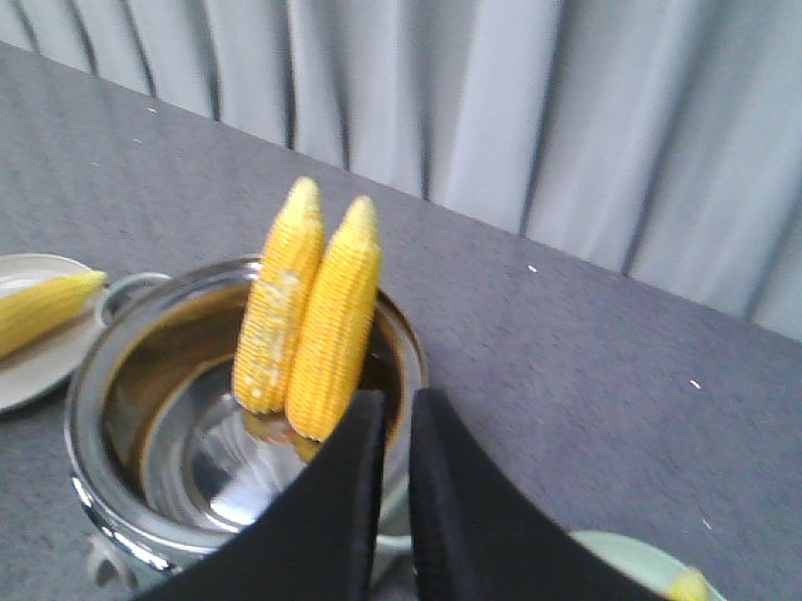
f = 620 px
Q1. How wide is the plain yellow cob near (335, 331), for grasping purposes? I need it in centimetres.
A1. 4.7 cm or so.

